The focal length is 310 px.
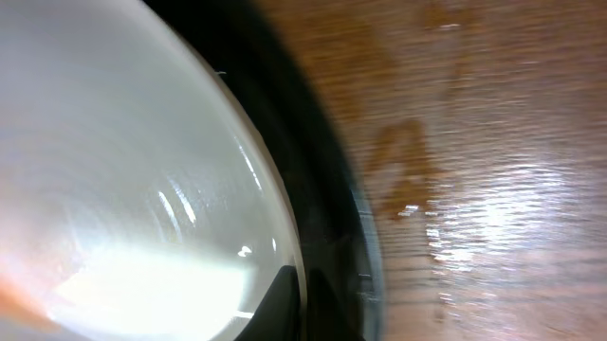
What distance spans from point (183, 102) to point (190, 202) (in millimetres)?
38

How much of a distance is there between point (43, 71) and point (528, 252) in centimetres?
19.2

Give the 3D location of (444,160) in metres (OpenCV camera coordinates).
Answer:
(0.052, -0.003, 0.110)

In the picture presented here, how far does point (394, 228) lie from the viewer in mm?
124

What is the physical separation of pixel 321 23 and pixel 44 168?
0.376 feet

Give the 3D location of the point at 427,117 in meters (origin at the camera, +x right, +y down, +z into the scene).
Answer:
(0.043, -0.018, 0.105)

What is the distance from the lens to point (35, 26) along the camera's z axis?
0.314 feet

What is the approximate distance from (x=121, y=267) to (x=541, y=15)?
0.178 m

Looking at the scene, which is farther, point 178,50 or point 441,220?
point 441,220

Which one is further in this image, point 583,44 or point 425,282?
point 425,282

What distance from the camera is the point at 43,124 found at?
0.108 metres

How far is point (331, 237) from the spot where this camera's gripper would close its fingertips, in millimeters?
30

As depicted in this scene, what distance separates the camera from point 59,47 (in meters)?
0.098

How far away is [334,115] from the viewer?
0.106 metres

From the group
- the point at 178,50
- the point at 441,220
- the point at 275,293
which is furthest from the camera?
the point at 441,220

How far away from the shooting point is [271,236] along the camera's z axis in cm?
11.8

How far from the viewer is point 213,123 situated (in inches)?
4.15

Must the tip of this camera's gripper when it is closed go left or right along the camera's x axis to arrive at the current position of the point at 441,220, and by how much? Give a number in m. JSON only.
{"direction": "right", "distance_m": 0.056}

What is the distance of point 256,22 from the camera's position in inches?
3.72

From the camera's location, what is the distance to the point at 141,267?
0.133 meters

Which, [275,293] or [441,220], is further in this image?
[441,220]

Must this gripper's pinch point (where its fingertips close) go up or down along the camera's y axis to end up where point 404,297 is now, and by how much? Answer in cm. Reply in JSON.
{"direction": "down", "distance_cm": 2.3}

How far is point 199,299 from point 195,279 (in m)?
0.012

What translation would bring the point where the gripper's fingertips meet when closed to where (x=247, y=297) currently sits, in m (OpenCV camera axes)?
(-0.023, 0.022, 0.040)

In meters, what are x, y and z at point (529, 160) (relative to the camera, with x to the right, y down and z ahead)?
(0.081, -0.003, 0.108)

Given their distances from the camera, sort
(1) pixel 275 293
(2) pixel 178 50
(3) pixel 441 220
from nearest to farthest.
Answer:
(1) pixel 275 293
(2) pixel 178 50
(3) pixel 441 220
